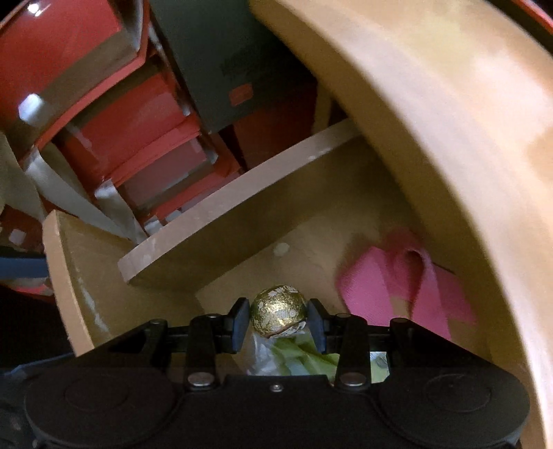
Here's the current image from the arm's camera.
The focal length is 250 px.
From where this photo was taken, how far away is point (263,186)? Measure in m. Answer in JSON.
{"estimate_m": 0.175}
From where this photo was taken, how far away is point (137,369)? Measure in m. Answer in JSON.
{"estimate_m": 0.051}
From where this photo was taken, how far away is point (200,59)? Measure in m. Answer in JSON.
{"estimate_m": 0.176}
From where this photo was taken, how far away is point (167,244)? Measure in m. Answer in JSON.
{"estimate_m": 0.166}
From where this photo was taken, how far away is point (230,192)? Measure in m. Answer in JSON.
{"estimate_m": 0.176}
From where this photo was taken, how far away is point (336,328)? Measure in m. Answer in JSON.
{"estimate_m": 0.093}
